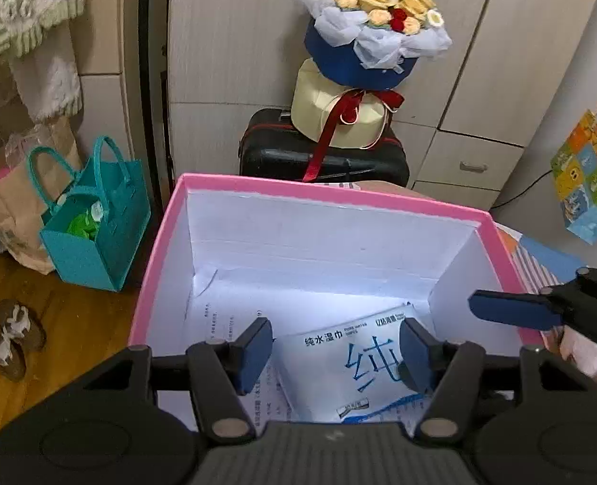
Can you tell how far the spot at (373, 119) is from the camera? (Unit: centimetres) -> The picture puts the spot at (373, 119) at a depth of 62.2 centimeters.
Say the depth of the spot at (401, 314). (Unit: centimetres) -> The estimated depth of the spot at (401, 314) from the camera is 26.2 centimeters.
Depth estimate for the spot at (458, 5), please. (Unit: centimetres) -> Measured from the camera, the spot at (458, 5) is 61.4 centimeters away.
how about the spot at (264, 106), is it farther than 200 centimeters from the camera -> no
